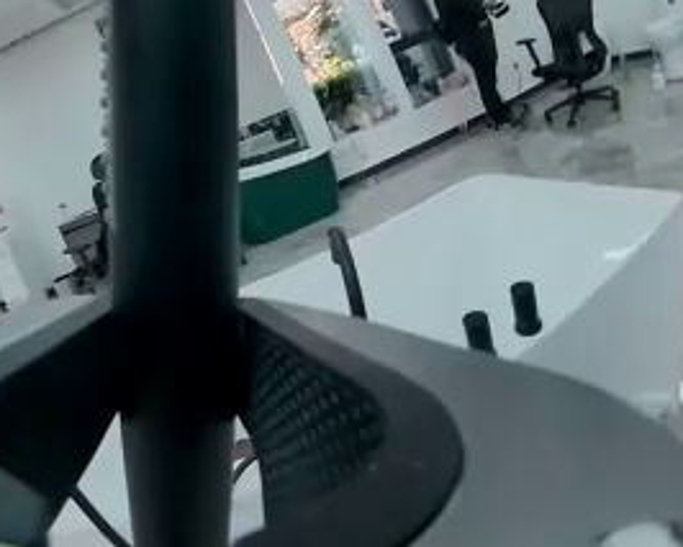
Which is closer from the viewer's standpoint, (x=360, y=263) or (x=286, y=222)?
(x=360, y=263)

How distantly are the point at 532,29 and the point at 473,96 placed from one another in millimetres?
1078

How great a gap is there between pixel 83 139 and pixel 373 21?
323.1cm

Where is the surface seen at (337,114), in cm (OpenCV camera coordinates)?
(2.8, -157.6, 384.0)

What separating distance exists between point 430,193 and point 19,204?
3876 millimetres

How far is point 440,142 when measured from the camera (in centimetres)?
406.2

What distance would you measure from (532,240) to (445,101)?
338.4 centimetres

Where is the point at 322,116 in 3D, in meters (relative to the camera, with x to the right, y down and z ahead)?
(-0.125, -1.480, 3.642)

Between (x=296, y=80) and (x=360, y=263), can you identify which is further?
(x=296, y=80)

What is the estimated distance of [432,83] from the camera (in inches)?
159.90

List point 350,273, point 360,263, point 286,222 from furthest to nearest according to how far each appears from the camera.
point 286,222 > point 360,263 > point 350,273

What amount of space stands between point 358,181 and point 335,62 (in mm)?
1225

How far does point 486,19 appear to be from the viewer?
10.079 ft

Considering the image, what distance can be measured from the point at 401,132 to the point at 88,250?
313.1 cm

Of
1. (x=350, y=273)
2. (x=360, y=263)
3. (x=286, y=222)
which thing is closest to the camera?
(x=350, y=273)

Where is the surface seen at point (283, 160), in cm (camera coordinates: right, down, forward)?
(-46.2, -94.3, 326.2)

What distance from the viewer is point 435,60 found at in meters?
4.003

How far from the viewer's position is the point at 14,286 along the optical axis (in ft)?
9.901

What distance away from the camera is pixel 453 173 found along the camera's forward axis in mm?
3305

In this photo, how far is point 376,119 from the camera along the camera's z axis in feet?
12.821

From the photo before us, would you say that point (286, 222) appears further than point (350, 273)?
Yes

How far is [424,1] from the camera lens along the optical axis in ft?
12.182

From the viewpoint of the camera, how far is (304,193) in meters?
3.230
